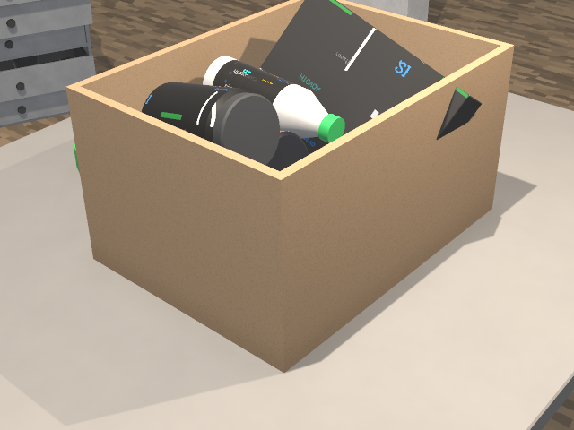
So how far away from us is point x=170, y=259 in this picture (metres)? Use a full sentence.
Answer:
The z-distance from the camera to point x=170, y=259 is 0.911 m.
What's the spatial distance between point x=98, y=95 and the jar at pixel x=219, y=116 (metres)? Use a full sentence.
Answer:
The distance of point x=98, y=95 from the jar at pixel x=219, y=116 is about 0.156 m.
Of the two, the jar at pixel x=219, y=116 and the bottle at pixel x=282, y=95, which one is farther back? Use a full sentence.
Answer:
When the jar at pixel x=219, y=116 and the bottle at pixel x=282, y=95 are compared by camera distance, the farther is the bottle.
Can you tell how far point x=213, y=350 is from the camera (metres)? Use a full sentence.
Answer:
From the lens, point x=213, y=350 is about 0.887 m away.
